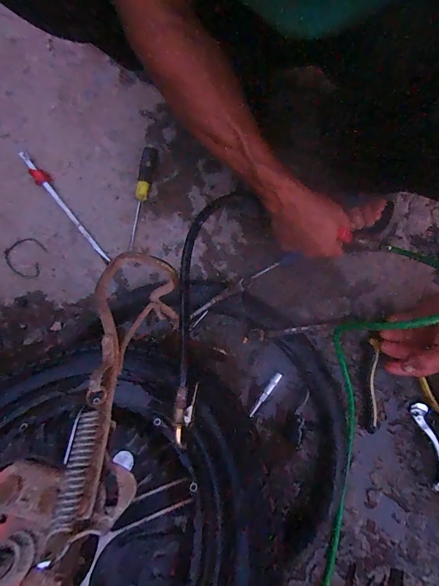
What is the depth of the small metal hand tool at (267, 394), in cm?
47.7
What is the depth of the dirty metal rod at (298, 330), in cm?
50.0
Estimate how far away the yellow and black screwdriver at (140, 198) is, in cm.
54.8
